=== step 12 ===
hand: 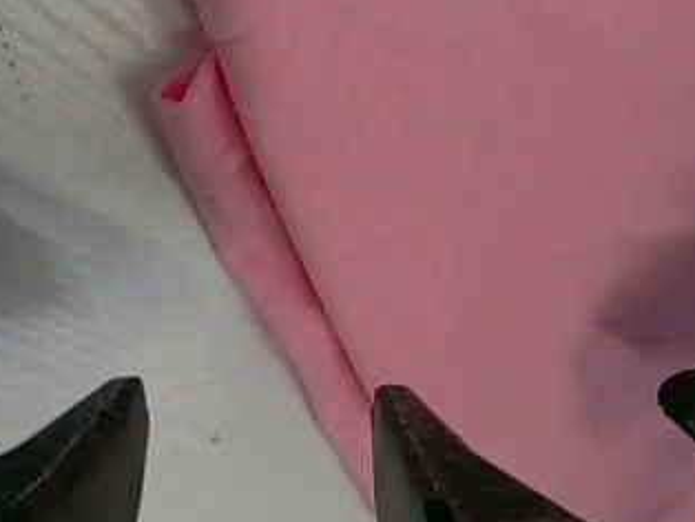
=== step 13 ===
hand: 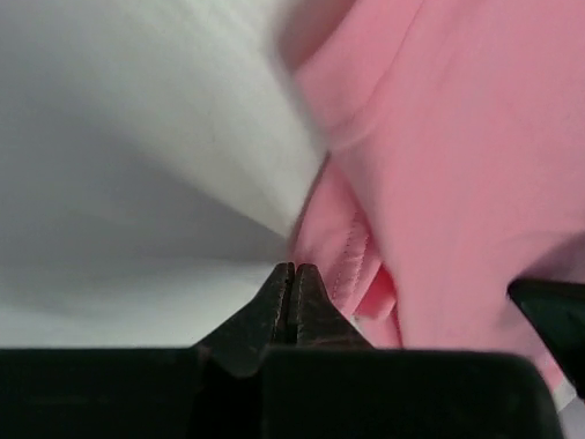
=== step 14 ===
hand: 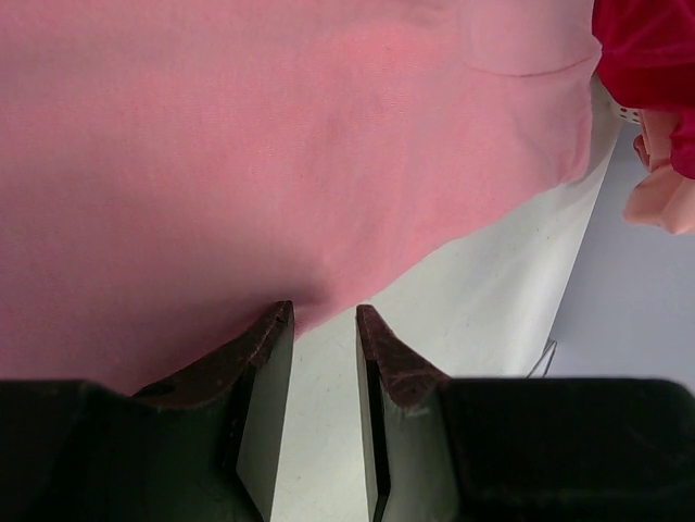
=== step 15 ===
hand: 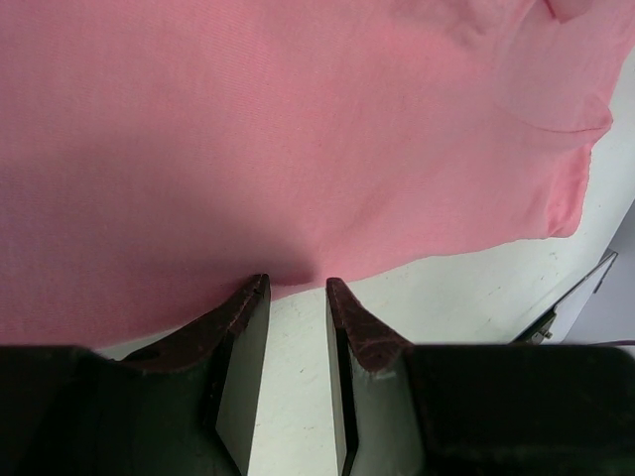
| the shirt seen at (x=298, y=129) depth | 0.121 metres |
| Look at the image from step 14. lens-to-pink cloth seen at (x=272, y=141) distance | 0.123 metres |
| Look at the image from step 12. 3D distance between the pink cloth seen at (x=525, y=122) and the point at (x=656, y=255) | 0.107 metres |
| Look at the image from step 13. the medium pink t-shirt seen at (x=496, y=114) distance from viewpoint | 0.163 metres |
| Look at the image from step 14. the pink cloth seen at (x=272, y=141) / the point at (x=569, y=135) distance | 0.226 metres |
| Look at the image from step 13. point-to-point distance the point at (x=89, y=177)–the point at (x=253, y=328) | 0.052 metres |
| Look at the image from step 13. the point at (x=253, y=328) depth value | 0.091 metres |
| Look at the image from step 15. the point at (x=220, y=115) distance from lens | 0.104 metres |
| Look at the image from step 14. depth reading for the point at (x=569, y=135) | 0.268 metres |
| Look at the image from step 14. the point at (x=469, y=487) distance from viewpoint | 0.033 metres |
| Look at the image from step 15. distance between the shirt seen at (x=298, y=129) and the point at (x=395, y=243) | 0.087 metres |
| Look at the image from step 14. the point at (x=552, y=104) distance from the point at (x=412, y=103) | 0.124 metres |
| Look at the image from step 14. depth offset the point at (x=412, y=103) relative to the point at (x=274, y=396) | 0.043 metres |
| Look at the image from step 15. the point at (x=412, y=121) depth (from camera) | 0.151 metres |
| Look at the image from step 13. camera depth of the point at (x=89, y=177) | 0.106 metres |
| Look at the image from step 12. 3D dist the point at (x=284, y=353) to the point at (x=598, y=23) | 0.114 metres |
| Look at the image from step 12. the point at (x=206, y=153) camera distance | 0.154 metres |
